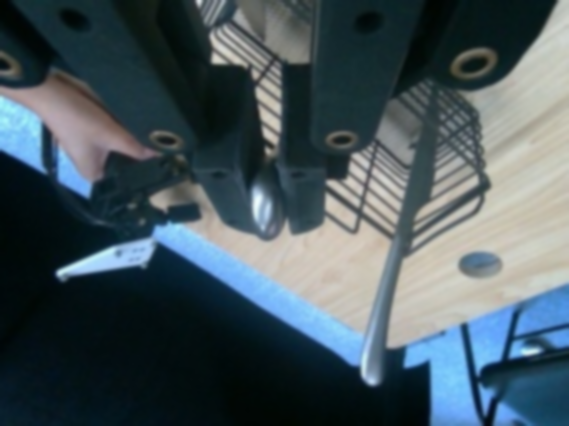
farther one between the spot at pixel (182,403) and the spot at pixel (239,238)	spot at pixel (182,403)
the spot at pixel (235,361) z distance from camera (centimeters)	134.4
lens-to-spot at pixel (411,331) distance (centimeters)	57.9
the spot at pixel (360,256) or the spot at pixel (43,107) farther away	spot at pixel (360,256)
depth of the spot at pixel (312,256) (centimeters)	52.5
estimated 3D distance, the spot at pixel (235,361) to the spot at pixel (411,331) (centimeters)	90.8
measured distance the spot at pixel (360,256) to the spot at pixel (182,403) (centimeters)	95.1
